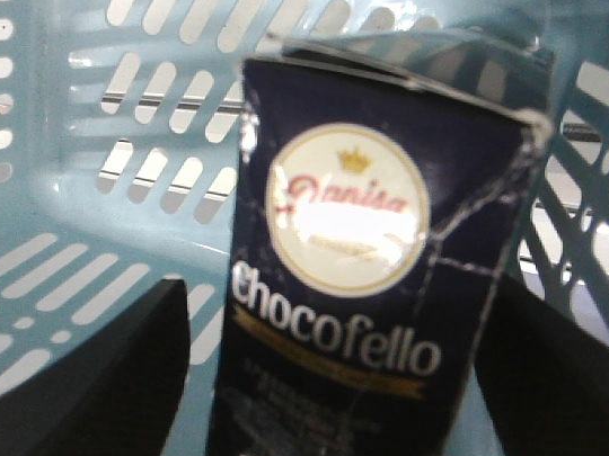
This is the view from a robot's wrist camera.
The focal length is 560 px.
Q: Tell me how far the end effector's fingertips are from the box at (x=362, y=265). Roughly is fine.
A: The box at (x=362, y=265) is 4 cm away.
